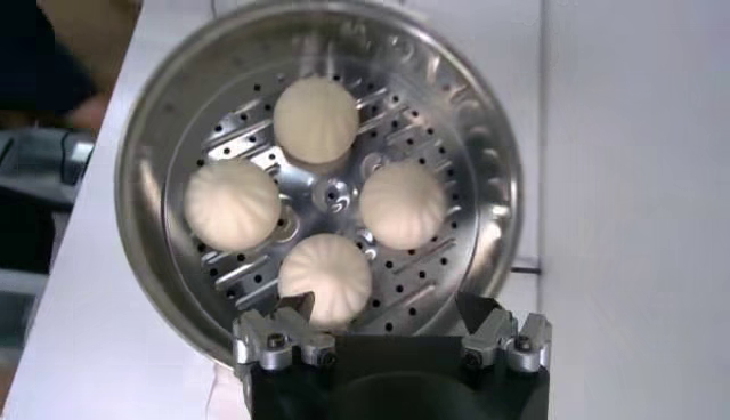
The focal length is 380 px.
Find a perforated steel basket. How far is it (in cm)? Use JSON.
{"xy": [431, 115], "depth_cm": 37.3}
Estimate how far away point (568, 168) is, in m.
0.506
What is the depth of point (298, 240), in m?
0.335
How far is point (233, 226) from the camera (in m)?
0.291
